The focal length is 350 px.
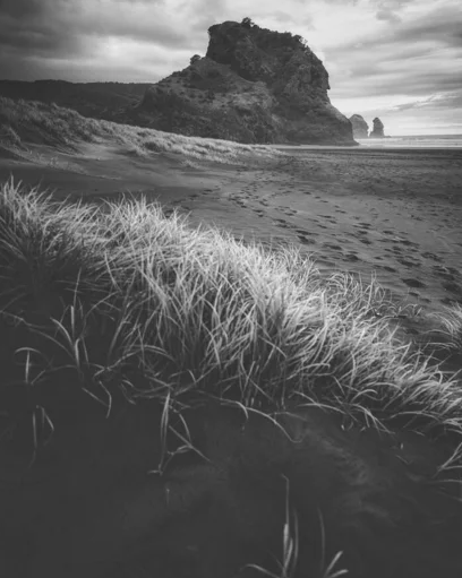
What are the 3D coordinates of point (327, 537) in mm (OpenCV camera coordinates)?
(286, 733, 1041)

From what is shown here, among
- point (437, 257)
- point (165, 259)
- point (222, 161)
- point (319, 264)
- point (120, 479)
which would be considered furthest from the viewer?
point (222, 161)

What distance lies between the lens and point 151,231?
224 centimetres

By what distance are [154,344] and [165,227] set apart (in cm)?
113

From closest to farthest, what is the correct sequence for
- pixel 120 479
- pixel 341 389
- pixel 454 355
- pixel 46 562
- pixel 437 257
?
pixel 46 562, pixel 120 479, pixel 341 389, pixel 454 355, pixel 437 257

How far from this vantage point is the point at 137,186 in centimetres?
682

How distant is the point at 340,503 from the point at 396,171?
663 inches

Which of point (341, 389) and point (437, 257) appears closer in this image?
point (341, 389)

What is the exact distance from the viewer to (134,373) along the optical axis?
4.45ft

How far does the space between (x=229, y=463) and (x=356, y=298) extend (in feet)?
5.63

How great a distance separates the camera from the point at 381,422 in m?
1.39

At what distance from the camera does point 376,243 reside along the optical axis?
4761 millimetres

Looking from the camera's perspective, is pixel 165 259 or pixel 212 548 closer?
pixel 212 548

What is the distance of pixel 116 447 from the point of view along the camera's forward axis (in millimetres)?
1165

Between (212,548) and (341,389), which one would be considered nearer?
(212,548)

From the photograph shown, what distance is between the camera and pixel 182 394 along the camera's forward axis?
132cm

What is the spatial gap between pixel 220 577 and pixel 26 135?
10075 mm

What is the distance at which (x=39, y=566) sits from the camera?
0.92 metres

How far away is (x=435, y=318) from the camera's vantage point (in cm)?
275

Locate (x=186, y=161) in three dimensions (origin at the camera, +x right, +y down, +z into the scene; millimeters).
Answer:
(-1459, -4215, 11486)

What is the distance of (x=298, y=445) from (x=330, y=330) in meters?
0.63

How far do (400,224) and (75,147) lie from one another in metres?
8.13

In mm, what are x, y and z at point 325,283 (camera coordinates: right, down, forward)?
(857, -55, 3153)
